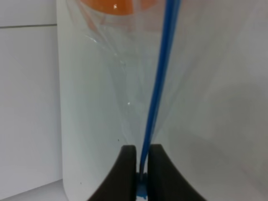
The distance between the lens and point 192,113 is 223 mm.
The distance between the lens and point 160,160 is 104 mm.
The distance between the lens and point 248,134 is 181 mm.
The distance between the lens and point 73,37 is 408 mm.
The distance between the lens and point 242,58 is 170 mm.
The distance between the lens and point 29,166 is 592 mm.
